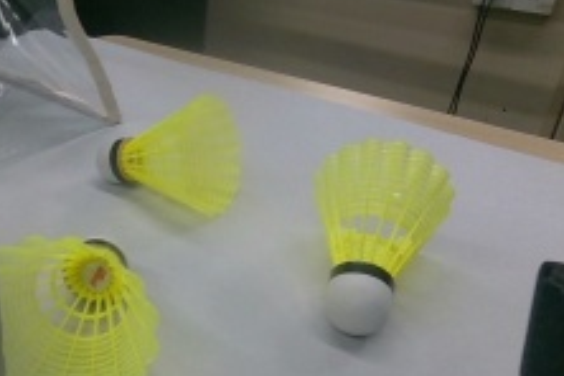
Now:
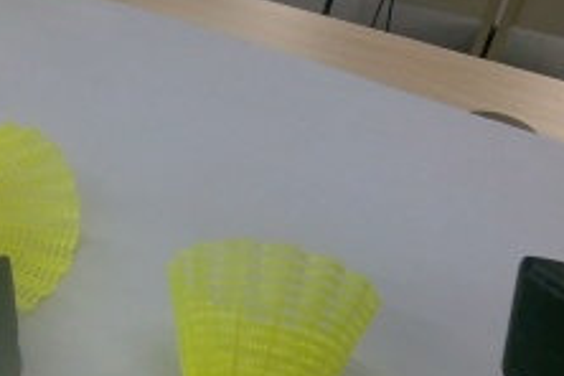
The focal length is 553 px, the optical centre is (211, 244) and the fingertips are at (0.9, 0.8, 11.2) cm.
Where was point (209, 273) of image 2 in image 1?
[349, 161]
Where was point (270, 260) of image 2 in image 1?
[388, 150]
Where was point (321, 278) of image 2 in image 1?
[420, 161]
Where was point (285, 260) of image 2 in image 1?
[397, 150]
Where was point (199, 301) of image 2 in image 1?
[342, 176]
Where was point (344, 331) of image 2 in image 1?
[433, 198]
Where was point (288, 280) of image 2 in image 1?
[399, 160]
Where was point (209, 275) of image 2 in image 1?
[349, 162]
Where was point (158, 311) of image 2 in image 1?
[297, 224]
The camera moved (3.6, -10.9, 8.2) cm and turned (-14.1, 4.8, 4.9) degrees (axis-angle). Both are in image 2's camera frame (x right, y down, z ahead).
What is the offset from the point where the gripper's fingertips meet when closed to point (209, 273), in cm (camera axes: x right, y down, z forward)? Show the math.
In image 1: (349, 161)
Lens distortion: small
Without the rotation = (349, 161) rotated by (14.1, -4.8, -4.9) degrees = (295, 6)
Parallax in y = 6 − 273 = -267 px
Pixels from centre = 6 − 244 = -238 px
Depth = (focal length × move down − pixels from centre × move ahead) / parallax = (553 × (-10.9) − (-238) × 8.2) / (-267) = (-6027.7 − (-1951.6)) / (-267) = -4076.1 / (-267) = 15.3 cm
Right of the camera = (x − centre x) × depth / focal length = (209 − 211) × 15.3 / 553 = -0.1 cm
Down from the camera = (y − centre y) × depth / focal length = (273 − 244) × 15.3 / 553 = 0.8 cm
From the fingertips = (right, down, depth) − fingertips = (-0.1, 0.8, 15.3) − (0.9, 0.8, 11.2) = (-1.0, 0.0, 4.1) cm
Between the fingers? no
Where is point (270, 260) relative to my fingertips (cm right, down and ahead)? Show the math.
In image 1: (388, 150)
Lens distortion: small
Without the rotation = (388, 150) rotated by (14.1, -4.8, -4.9) degrees = (335, -9)
Parallax in y = -9 − 260 = -269 px
Pixels from centre = -9 − 244 = -253 px
Depth = (focal length × move down − pixels from centre × move ahead) / parallax = (553 × (-10.9) − (-253) × 8.2) / (-269) = (-6027.7 − (-2074.6)) / (-269) = -3953.1 / (-269) = 14.7 cm
Right of the camera = (x − centre x) × depth / focal length = (270 − 211) × 14.7 / 553 = 1.6 cm
Down from the camera = (y − centre y) × depth / focal length = (260 − 244) × 14.7 / 553 = 0.4 cm
From the fingertips = (right, down, depth) − fingertips = (1.6, 0.4, 14.7) − (0.9, 0.8, 11.2) = (0.7, -0.4, 3.5) cm
Between the fingers? no
